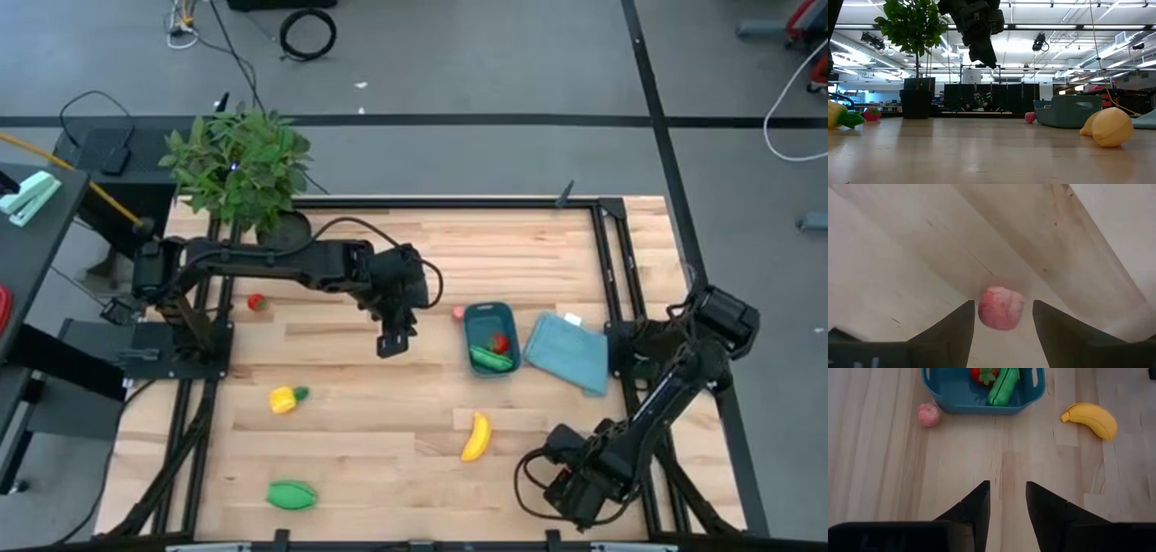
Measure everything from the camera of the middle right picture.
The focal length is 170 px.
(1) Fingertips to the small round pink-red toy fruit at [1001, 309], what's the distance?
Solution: Approx. 0.8 centimeters
